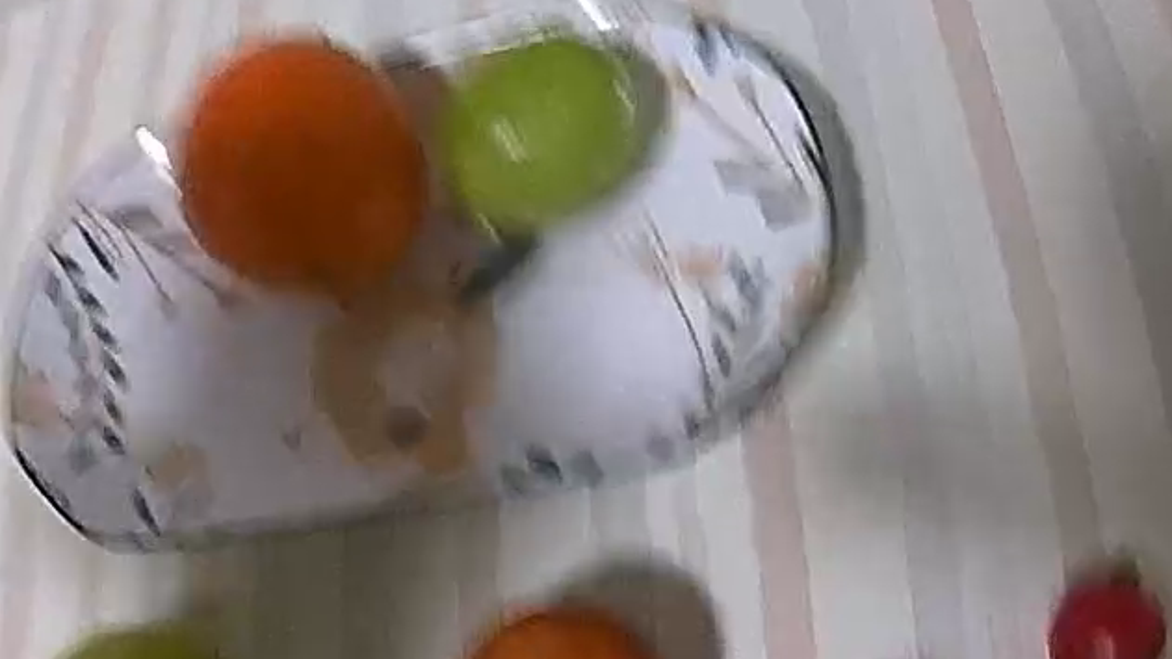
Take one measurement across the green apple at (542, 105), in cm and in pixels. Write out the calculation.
Actual size ≈ 5.3 cm
Opposite edges: (512, 42), (593, 211)
Size in pixels = sqrt((593 - 512)^2 + (211 - 42)^2) = 187 px
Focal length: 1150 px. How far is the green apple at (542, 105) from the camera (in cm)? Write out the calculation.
Distance from the camera = focal length * actual size / size in pixels = 1150 * 5.3 / 187 = 32.6 cm
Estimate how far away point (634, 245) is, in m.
0.334
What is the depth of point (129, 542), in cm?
32.4
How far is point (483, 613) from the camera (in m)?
0.319
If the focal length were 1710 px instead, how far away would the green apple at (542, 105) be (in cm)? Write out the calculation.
Distance from the camera = focal length * actual size / size in pixels = 1710 * 5.3 / 187 = 48.5 cm
